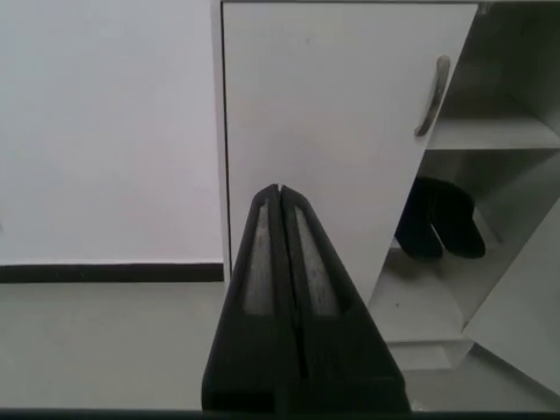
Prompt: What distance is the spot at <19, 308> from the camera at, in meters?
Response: around 1.007 meters

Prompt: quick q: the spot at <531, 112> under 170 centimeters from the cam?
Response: yes

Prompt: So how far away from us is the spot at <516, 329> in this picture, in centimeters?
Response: around 81.0 centimeters

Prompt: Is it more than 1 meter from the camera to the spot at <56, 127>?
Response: no

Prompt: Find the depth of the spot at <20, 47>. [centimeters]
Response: around 66.3 centimeters

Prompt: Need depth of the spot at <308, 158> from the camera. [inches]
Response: around 20.2 inches

